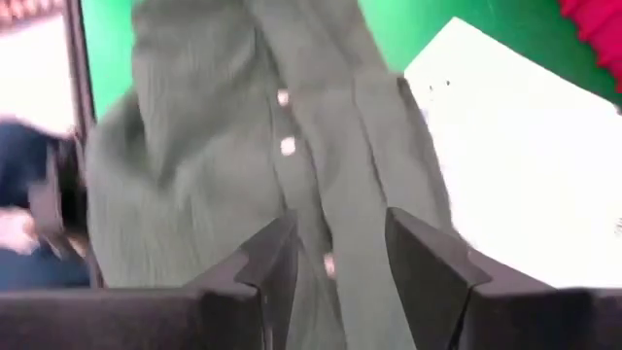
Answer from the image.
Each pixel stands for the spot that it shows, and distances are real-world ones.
The spot at x=308, y=16 and the spot at x=445, y=245 are 31.9cm apart.
Out of the spot at x=308, y=16 and the spot at x=57, y=224, the one further from the camera is the spot at x=308, y=16.
Looking at the spot at x=38, y=262 and the spot at x=477, y=70, the camera sits closer to the spot at x=477, y=70.
Measured from the camera, the closer of the spot at x=85, y=193 and the spot at x=445, y=245 is the spot at x=445, y=245.
Relative to the camera, the spot at x=511, y=82 sits at a depth of 31.6cm.
